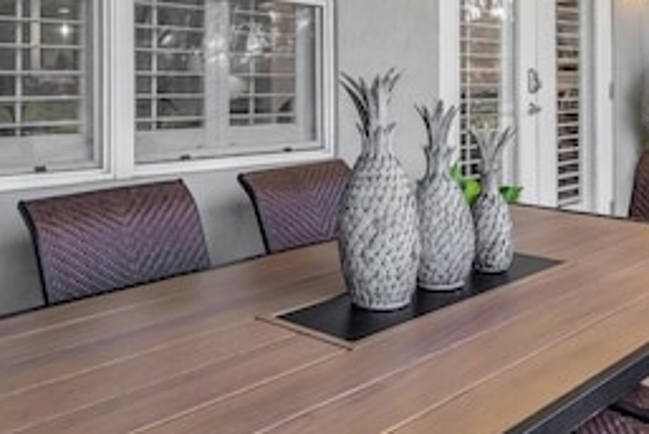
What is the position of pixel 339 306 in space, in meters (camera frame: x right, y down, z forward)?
(0.04, 0.19, 1.73)

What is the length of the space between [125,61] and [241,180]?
611 mm

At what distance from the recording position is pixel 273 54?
10.3ft

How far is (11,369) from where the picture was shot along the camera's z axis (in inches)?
55.9

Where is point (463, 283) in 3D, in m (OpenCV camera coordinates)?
(0.34, 0.15, 1.86)

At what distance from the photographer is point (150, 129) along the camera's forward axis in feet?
9.13

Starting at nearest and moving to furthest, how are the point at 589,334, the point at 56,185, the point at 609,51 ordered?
the point at 589,334 → the point at 56,185 → the point at 609,51

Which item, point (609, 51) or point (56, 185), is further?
point (609, 51)

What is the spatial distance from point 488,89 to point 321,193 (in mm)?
2010

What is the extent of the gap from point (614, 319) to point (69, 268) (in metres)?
1.27

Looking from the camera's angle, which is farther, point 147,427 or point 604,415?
point 604,415

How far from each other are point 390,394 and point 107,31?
1775 mm

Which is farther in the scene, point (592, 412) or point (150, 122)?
point (150, 122)

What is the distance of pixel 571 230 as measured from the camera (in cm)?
248

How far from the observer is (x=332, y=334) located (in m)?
1.55

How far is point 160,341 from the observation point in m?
1.54

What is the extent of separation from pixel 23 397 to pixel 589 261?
4.73ft

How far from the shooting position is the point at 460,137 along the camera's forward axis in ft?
13.5

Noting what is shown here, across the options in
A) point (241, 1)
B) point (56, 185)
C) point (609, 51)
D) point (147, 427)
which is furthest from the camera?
point (609, 51)

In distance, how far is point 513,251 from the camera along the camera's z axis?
2.12 metres

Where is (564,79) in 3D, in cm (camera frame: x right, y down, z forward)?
(156, -90, 481)

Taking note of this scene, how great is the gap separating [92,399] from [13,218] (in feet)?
4.24

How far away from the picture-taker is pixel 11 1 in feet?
7.82
